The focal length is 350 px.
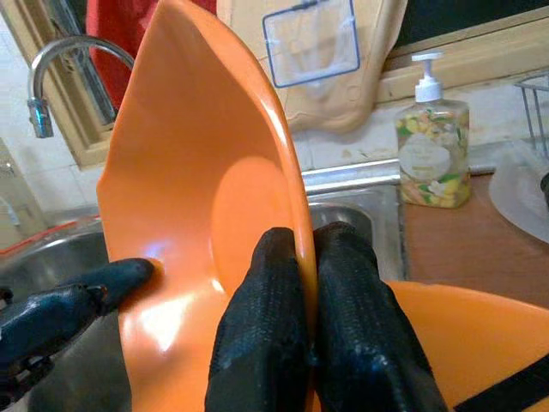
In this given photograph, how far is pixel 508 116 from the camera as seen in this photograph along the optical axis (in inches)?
18.43

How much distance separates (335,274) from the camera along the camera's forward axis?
7.0 cm

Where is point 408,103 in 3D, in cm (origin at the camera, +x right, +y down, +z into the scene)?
(20.0, -14.8, 50.8)

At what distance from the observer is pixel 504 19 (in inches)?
18.67

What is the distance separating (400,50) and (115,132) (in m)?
0.463

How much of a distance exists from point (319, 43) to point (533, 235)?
0.348m

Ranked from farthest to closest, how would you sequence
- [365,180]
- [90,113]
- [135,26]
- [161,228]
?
[90,113], [135,26], [365,180], [161,228]

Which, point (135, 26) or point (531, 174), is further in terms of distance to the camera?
point (135, 26)

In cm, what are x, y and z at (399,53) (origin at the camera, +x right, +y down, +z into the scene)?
(19.1, -22.8, 52.1)

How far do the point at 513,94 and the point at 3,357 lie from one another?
1.909 feet

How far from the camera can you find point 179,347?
21.1cm

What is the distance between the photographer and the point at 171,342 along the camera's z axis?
0.706ft

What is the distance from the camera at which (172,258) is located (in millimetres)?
237

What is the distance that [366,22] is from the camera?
47.7cm

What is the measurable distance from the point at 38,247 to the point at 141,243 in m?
0.623

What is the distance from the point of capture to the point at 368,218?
44.4cm

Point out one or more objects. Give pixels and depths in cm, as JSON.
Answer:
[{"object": "soap bottle", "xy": [432, 154], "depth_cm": 40.1}]

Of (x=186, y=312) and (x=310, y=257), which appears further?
(x=186, y=312)
